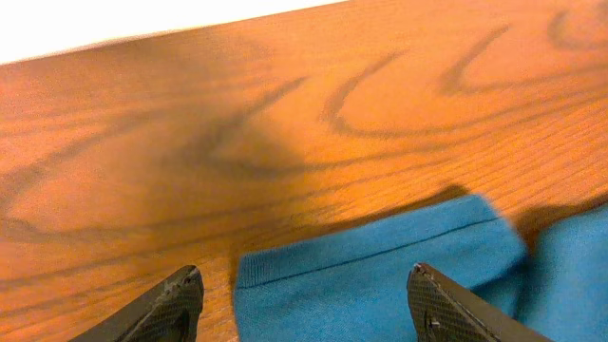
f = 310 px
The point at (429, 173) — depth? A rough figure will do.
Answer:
22 cm.
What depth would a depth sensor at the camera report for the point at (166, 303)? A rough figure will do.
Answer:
7 cm.
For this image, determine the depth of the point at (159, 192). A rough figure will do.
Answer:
18 cm.
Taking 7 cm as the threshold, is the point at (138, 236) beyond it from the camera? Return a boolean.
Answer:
True
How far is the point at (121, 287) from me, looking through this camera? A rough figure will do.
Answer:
16 cm.
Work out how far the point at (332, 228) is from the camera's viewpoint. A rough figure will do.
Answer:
19 cm.
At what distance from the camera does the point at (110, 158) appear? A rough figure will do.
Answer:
18 cm.
